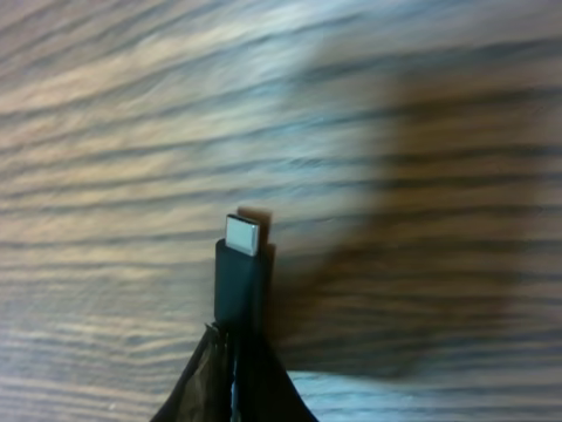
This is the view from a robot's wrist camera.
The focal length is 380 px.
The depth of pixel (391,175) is 8 centimeters.
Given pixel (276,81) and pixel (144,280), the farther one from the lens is pixel (144,280).
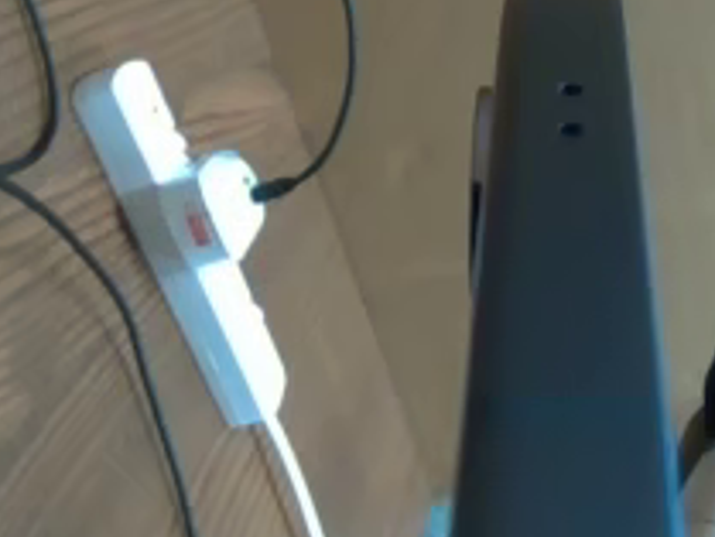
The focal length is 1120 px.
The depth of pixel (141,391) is 56 centimeters.
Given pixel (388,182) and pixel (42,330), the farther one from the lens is pixel (388,182).
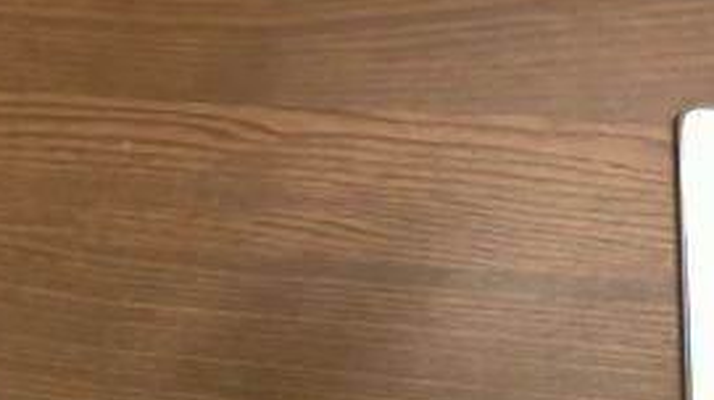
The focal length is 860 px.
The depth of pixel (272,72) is 42 centimeters.
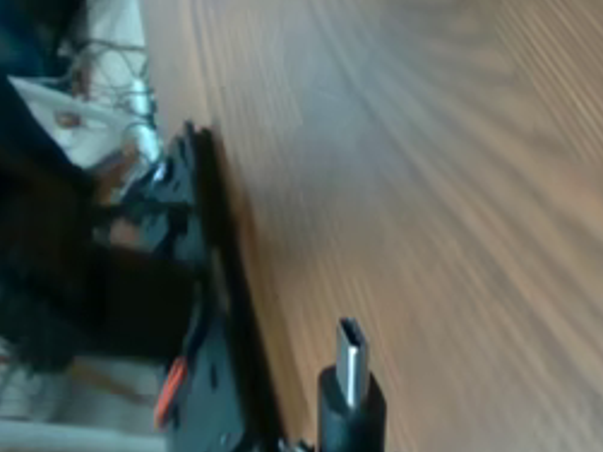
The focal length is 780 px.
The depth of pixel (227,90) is 56 centimeters.
